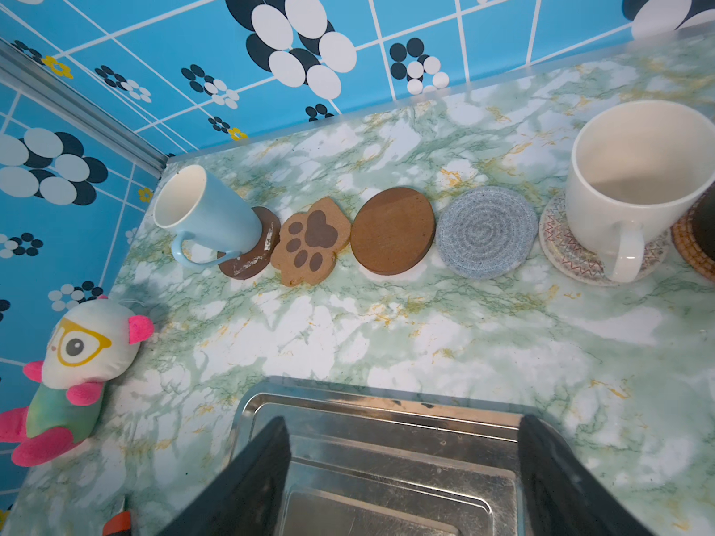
- If the gripper slid straight sideways into the light blue cup near (x=207, y=215), which side of the light blue cup near (x=207, y=215), as the camera sees it, would take the hit, right or left?
- right
- Which way, left or right, would I slide the gripper in a photo edit to move it away from the light blue cup near (x=207, y=215)?
- right
